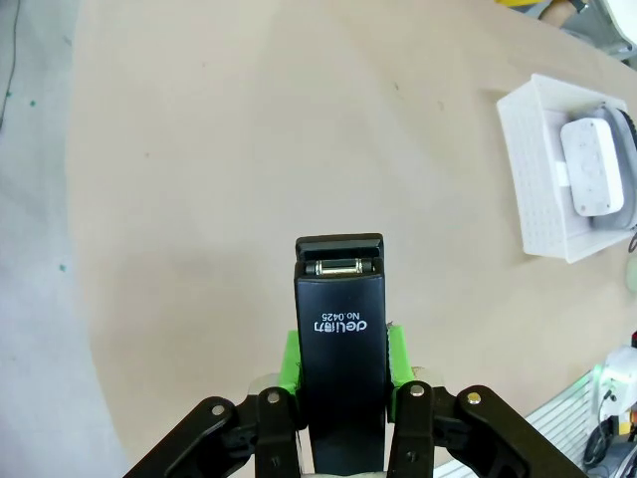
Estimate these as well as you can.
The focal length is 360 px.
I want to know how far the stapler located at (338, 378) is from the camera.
0.112m
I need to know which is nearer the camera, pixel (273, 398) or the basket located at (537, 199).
Pixel (273, 398)
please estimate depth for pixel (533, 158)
0.359m
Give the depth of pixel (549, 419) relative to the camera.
0.624m
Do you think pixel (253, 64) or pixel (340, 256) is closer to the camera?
Pixel (340, 256)
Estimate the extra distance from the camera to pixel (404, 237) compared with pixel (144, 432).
0.081m
